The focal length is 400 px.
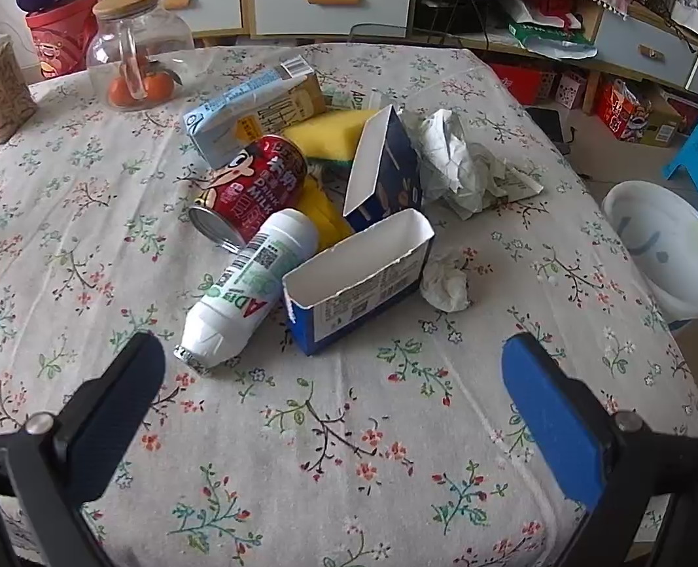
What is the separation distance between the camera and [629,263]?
291 mm

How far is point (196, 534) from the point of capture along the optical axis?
16.8 centimetres

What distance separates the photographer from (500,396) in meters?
0.226

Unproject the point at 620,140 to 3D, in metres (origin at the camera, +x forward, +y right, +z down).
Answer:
(0.993, 0.861, -0.408)

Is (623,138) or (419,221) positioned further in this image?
(623,138)

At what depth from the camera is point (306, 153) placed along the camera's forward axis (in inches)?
12.42

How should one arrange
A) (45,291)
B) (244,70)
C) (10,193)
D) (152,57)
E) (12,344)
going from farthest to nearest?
1. (244,70)
2. (152,57)
3. (10,193)
4. (45,291)
5. (12,344)

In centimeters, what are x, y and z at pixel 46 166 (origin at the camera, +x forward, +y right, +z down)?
(31.9, -31.6, -11.0)

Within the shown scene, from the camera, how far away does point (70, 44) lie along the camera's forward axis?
29.27 inches

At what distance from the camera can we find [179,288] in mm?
258

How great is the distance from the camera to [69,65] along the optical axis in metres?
0.786

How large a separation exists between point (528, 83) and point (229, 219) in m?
1.100

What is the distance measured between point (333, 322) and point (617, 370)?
0.201 m

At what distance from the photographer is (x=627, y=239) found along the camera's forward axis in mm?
442

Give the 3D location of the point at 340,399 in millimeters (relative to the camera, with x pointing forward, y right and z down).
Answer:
(223, -4, 67)

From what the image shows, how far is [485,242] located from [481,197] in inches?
1.36

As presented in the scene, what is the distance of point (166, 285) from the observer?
0.839ft

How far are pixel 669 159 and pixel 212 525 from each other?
147.6cm

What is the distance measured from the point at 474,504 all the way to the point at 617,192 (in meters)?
0.368

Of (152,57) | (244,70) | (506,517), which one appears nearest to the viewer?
(506,517)

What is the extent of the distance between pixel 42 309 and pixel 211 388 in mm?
146

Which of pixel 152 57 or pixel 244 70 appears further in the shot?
pixel 244 70

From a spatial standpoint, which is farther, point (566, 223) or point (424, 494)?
point (566, 223)
